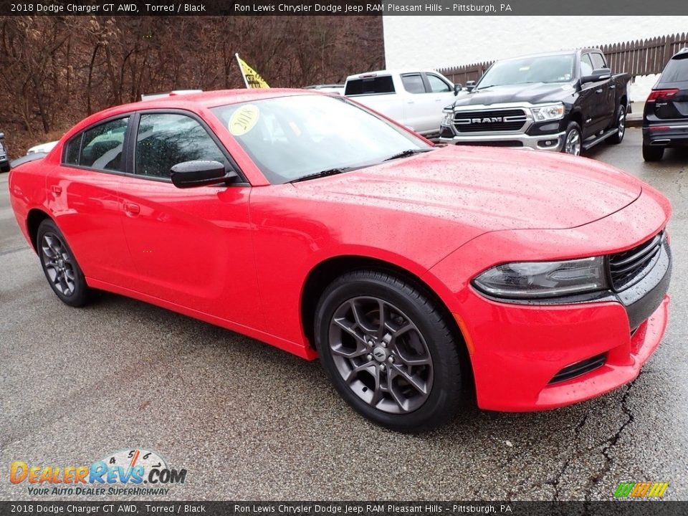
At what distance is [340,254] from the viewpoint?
2375 millimetres

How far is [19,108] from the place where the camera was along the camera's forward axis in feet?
69.3

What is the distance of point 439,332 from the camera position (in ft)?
7.18

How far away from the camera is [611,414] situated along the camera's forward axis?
2.50 meters

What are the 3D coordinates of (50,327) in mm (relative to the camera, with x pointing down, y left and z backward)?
(529, 2244, -4141)

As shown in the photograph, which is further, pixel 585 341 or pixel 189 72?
pixel 189 72

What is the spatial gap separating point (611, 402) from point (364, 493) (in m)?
1.29

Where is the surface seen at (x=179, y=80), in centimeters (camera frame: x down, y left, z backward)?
(-855, 793, -2611)

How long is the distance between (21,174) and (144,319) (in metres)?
1.74

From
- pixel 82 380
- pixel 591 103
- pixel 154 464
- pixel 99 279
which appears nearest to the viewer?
pixel 154 464

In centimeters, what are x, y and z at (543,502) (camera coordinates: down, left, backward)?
(93, -76, -206)

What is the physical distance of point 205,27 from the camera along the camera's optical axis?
87.5 feet

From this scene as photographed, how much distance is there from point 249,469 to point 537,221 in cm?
161

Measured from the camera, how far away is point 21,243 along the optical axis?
6902 millimetres

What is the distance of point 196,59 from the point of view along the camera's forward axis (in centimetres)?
2683

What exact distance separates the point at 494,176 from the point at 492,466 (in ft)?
4.43

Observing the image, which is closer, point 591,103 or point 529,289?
point 529,289

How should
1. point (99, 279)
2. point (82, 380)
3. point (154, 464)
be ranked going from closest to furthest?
point (154, 464) → point (82, 380) → point (99, 279)

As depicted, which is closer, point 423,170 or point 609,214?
point 609,214

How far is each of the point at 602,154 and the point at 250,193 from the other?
857cm

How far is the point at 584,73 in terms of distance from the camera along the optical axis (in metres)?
8.66

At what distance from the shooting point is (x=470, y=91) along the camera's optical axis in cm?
925

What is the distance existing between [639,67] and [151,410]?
19.3m
